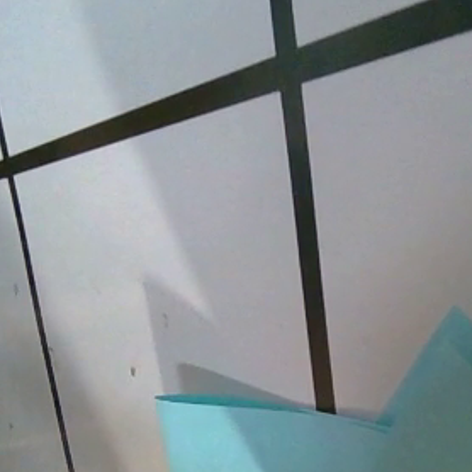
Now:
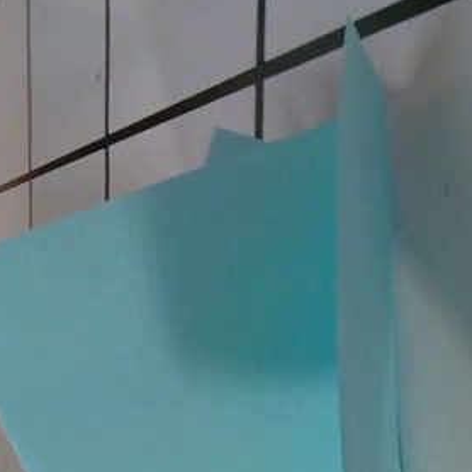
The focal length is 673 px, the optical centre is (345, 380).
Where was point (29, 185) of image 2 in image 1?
out of view
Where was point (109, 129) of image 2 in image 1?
out of view
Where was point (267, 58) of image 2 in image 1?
[11, 157]
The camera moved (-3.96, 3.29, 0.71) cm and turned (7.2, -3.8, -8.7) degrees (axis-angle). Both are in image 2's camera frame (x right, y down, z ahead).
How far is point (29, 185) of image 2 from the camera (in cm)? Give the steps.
In image 1: out of view, so can't triangulate
Depth by eye ≈ 30.9 cm
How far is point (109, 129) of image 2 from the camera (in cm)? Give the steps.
In image 1: out of view, so can't triangulate
Depth by eye ≈ 22.9 cm
